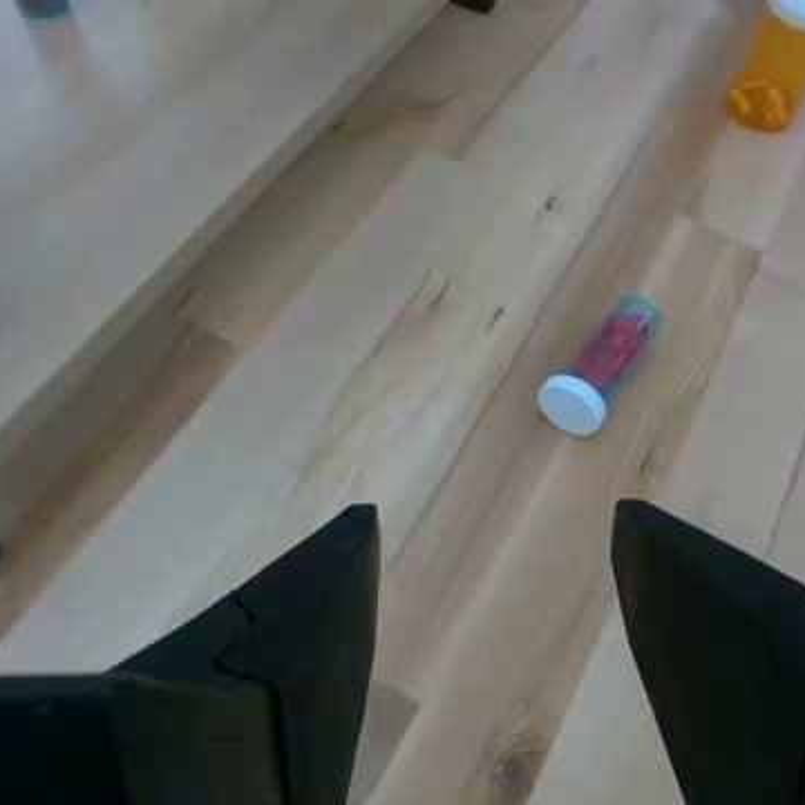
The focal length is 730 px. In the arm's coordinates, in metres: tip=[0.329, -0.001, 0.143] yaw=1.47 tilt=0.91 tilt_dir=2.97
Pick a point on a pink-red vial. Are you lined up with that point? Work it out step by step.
Pink-red vial: pixel (602, 367)
Where the gripper would land if lowered vertically: (418, 712)
Offset right in the picture ≈ 0.071 m
Offset up in the picture ≈ 0.126 m
Picture right, in the arm's axes = (cos(yaw), sin(yaw)) = (cos(1.47), sin(1.47)) = (0.101, 0.995)
Picture up, in the arm's axes = (-sin(yaw), cos(yaw)) = (-0.995, 0.101)
Move = offset right × picture right + offset up × picture up = 0.071 × (0.101, 0.995) + 0.126 × (-0.995, 0.101) = (-0.118, 0.083) m
Goal = tip + move = (0.329, -0.001) + (-0.118, 0.083) = (0.211, 0.082) m
Length of the move = √((-0.118)² + 0.083²) = 0.144 m
Lined up (within 0.02 m)? 0.144 ≥ 0.02, so no
